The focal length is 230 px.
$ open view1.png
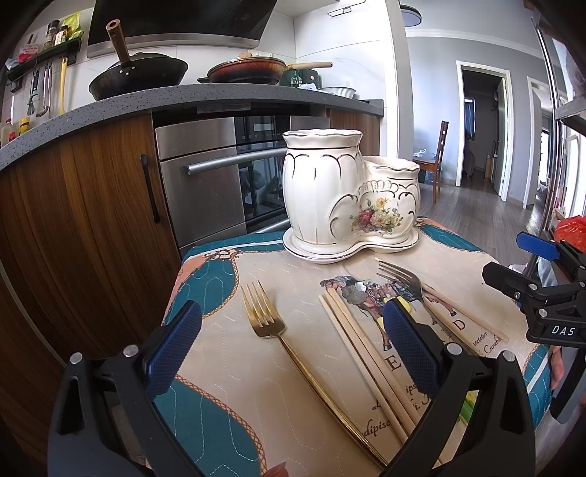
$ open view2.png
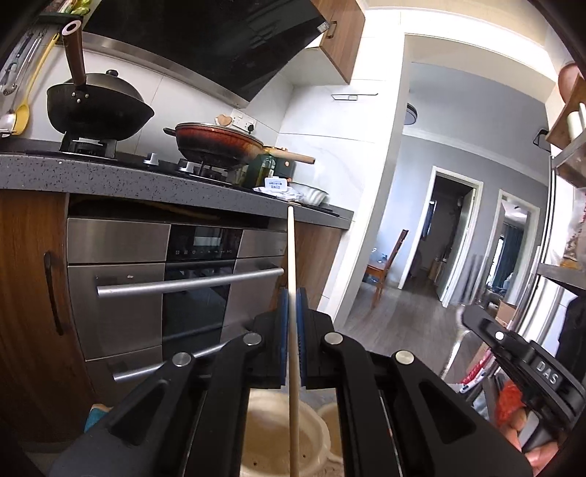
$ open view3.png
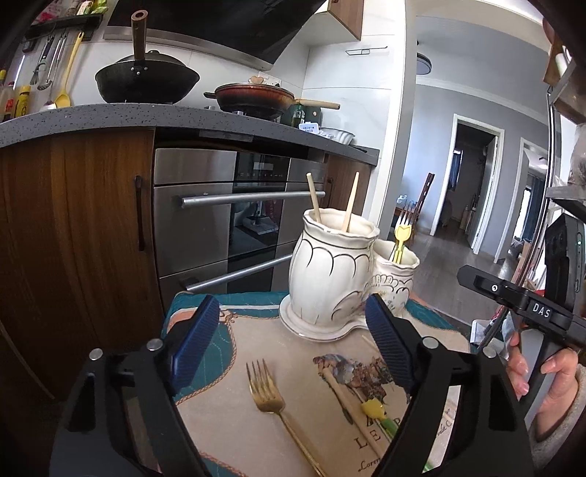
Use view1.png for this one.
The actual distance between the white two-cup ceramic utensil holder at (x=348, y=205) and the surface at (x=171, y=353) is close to 20 cm.
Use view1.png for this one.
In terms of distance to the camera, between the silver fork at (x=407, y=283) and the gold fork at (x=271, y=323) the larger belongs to the silver fork.
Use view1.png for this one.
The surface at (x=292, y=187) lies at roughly 23 cm from the camera.
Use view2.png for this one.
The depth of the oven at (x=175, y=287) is 38 cm.
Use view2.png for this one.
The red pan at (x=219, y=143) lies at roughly 61 cm from the camera.
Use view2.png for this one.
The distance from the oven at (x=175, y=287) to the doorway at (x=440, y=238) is 490 cm.
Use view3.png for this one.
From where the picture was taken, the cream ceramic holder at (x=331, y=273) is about 22 cm away.
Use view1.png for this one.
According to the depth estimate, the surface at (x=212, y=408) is 12 cm from the camera.
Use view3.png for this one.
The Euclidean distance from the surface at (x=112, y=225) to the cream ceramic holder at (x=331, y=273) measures 41 cm.
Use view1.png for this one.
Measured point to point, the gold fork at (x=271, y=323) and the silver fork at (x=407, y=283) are 15 cm apart.
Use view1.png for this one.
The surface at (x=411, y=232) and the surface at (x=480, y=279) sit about 12 cm from each other.
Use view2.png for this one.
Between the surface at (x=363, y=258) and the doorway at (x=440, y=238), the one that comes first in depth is the surface at (x=363, y=258).
